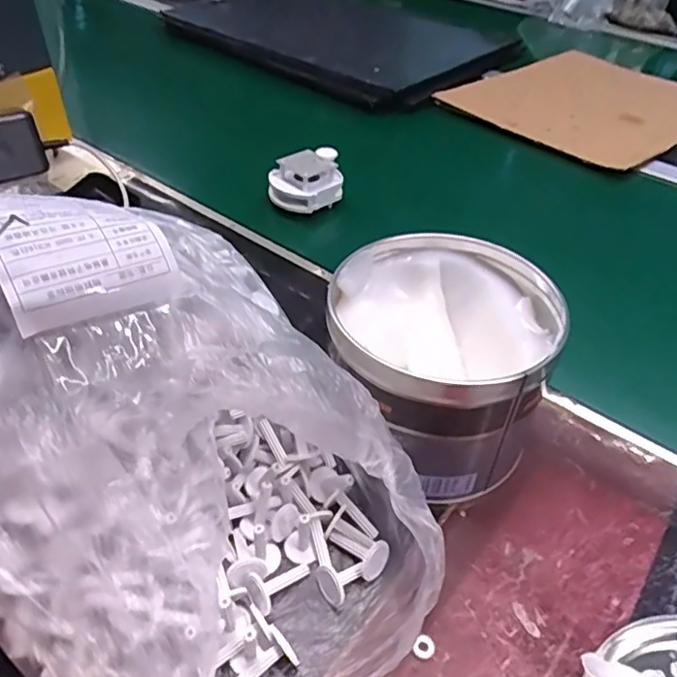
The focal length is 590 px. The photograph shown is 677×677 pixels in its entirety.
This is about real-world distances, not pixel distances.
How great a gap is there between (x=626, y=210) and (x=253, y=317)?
23.25 inches

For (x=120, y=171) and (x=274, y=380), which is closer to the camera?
(x=274, y=380)

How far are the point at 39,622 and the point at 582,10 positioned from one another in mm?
1282

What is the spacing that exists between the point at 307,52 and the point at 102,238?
696 mm

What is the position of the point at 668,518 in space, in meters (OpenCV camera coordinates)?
(0.190, 0.104, 0.339)

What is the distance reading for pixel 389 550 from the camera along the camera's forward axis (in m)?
0.311

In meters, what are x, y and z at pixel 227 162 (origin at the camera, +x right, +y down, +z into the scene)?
(-0.301, -0.477, 1.595)

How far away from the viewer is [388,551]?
30.8 centimetres

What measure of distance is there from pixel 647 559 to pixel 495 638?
10.1cm

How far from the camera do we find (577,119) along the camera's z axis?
0.771 meters

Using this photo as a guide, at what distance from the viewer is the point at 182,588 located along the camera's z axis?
0.857 ft

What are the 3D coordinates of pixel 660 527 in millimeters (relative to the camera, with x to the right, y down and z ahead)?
(183, 107, 335)

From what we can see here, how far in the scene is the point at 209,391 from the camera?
0.871 feet

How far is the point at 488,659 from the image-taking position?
0.920ft

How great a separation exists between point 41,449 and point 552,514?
26.9 centimetres

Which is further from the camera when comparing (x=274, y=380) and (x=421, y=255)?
(x=421, y=255)

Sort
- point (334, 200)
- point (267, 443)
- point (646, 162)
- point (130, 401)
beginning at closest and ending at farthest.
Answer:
point (130, 401), point (267, 443), point (334, 200), point (646, 162)

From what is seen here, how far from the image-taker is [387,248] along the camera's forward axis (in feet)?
1.180

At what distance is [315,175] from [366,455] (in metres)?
0.344

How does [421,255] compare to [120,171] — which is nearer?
[421,255]

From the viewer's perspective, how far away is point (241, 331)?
28.6 cm

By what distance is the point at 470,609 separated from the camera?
0.297 m

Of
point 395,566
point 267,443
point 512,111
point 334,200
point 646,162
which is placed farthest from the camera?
point 512,111
